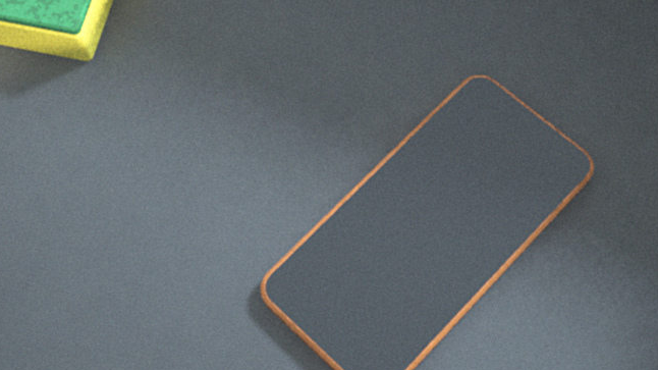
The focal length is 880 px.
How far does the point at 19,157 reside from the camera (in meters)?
0.419

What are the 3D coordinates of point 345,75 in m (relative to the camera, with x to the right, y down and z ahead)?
(0.008, -0.054, 0.439)

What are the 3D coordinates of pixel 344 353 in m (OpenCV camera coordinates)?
(0.007, 0.073, 0.377)

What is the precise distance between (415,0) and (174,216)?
16.8 centimetres

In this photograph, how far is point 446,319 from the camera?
15.09 inches

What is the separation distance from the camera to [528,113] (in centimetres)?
42.3

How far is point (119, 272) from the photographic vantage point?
0.397 m

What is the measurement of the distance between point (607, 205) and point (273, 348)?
169mm

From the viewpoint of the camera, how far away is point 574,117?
43.2cm

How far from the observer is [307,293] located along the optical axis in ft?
1.269

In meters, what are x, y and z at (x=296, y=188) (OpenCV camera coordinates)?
(-0.015, 0.001, 0.415)

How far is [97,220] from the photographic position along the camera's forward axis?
407 millimetres

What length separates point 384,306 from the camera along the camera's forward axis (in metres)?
0.385

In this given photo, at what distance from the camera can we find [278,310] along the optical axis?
38.4cm
